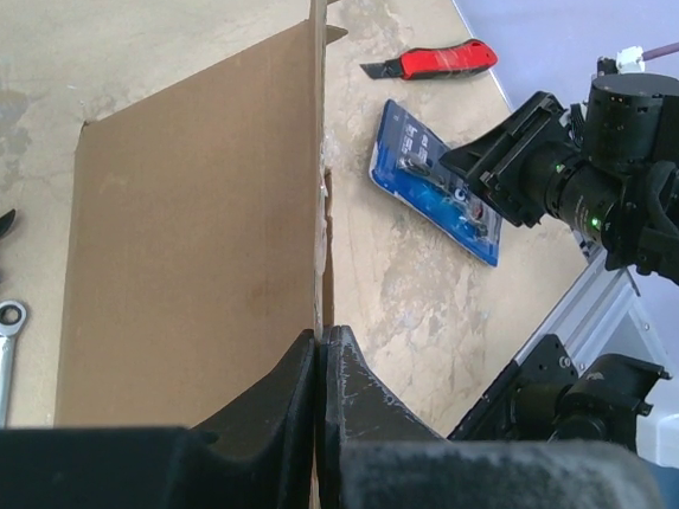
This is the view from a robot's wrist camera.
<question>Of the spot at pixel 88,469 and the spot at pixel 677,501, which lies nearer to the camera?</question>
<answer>The spot at pixel 88,469, by the look of it.</answer>
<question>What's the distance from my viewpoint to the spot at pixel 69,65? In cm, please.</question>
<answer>Depth: 37.7 cm.</answer>
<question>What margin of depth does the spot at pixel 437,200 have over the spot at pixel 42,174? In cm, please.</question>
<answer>Estimated 16.1 cm.</answer>
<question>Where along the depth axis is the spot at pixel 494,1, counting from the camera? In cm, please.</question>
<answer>The spot at pixel 494,1 sits about 63.3 cm away.</answer>
